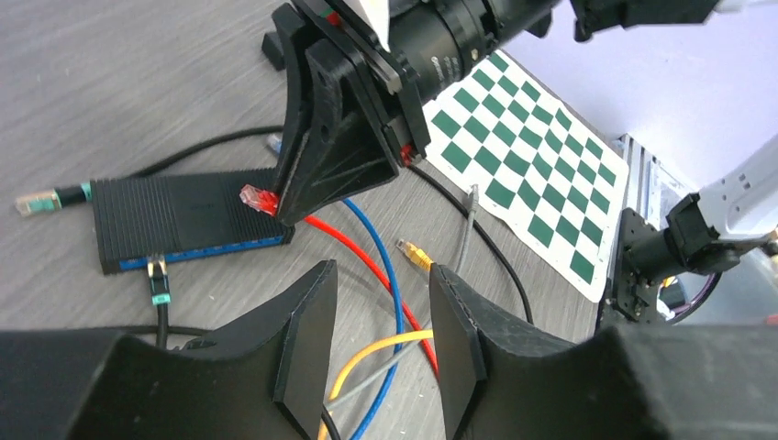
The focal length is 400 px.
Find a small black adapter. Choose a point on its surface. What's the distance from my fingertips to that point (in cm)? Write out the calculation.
Where the fingertips would meet: pixel (380, 269), depth ≈ 14.9 cm
Small black adapter: pixel (179, 217), depth ≈ 30.1 cm
Forward = object depth − fingertip depth = 30.1 − 14.9 = 15.2 cm
Right of the fingertips ≈ -15.7 cm
Down from the fingertips ≈ -2.1 cm
Distance = √(forward² + right² + down²) = √(15.2² + (-15.7)² + (-2.1)²) = 22.0 cm
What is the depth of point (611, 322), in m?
0.497
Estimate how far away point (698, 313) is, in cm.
59.3
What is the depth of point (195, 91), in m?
0.390
